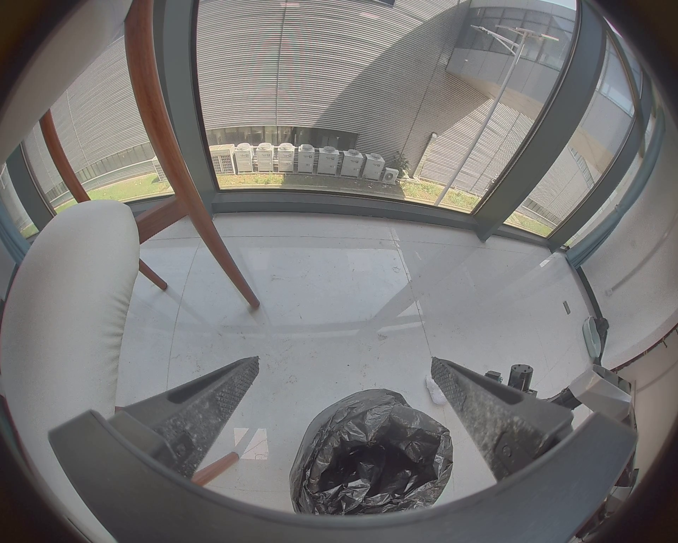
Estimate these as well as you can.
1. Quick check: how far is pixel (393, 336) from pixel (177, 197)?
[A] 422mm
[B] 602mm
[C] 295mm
B
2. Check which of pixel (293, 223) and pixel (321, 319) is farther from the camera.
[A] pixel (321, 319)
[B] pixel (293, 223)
B
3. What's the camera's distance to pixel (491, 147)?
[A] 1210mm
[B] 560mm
B
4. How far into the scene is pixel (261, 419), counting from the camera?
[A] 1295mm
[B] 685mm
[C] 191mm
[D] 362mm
D
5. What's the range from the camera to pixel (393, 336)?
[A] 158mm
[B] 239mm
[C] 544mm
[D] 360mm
C
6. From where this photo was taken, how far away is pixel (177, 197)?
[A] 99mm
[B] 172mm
B
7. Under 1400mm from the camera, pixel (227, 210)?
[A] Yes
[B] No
A
